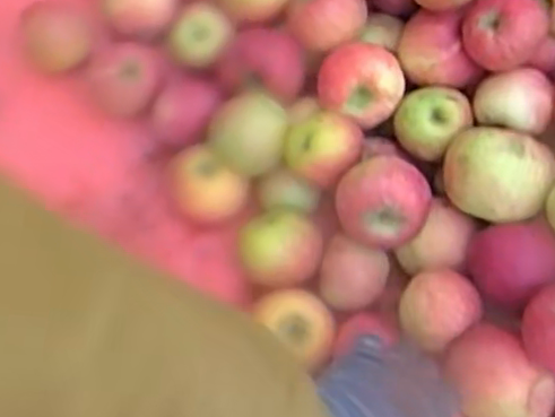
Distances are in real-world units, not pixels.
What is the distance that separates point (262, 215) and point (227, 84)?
12.6 cm

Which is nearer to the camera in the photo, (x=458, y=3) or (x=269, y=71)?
(x=458, y=3)

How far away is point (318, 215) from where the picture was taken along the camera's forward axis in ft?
2.166

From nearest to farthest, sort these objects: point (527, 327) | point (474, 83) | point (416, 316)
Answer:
point (527, 327) → point (416, 316) → point (474, 83)

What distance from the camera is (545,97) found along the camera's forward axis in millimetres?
609

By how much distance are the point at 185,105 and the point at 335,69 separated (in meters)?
0.147

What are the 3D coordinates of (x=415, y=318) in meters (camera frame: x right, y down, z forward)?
(0.107, 0.086, 0.583)

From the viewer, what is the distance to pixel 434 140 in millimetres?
622

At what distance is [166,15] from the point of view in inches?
27.75

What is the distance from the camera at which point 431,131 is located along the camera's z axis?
62.2 centimetres

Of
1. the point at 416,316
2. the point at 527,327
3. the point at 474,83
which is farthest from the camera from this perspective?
the point at 474,83

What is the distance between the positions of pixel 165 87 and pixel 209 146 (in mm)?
78

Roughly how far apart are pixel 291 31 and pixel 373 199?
0.195 metres

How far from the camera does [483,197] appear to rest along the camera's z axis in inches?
22.56

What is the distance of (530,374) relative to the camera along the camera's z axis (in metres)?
0.545

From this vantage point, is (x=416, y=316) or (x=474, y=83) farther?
(x=474, y=83)

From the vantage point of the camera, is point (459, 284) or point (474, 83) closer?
point (459, 284)

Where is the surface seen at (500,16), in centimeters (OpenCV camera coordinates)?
(17.8, -15.5, 58.5)

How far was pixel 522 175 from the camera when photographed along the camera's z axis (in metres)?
0.561

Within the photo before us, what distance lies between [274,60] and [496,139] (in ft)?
0.700

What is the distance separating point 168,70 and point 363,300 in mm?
279

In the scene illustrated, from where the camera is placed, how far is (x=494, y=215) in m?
0.578

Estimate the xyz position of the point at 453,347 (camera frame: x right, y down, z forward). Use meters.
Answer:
(0.134, 0.106, 0.572)
